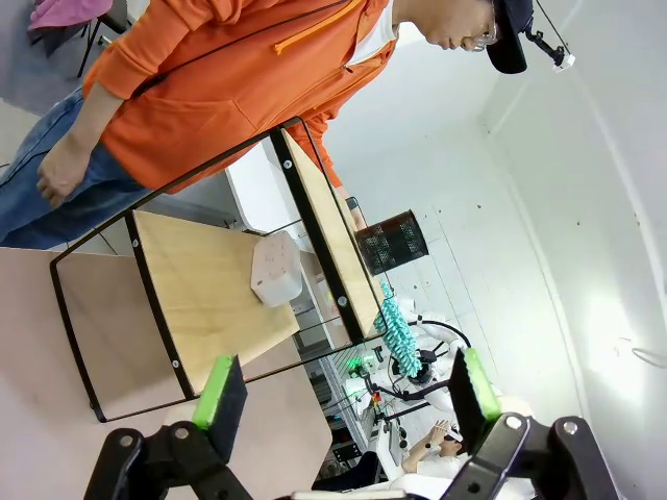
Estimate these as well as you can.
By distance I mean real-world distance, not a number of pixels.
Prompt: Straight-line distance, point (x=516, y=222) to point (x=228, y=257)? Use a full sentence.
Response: Point (x=516, y=222) and point (x=228, y=257) sit about 3.55 m from each other.

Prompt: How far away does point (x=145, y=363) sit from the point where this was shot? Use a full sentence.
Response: Along the camera's viewing axis, point (x=145, y=363) is 0.49 m out.

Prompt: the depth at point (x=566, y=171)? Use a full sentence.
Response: Seen from the camera, point (x=566, y=171) lies at a depth of 2.30 m.

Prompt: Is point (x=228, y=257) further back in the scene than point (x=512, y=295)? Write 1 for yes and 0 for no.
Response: 0

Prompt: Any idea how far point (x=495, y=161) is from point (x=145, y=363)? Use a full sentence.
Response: The 3D distance between point (x=495, y=161) and point (x=145, y=363) comes to 3.73 m.

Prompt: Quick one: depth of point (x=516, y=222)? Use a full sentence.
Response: Point (x=516, y=222) appears at a camera distance of 3.48 m.

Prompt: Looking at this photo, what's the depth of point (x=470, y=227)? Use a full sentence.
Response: Measured from the camera, point (x=470, y=227) is 3.58 m away.

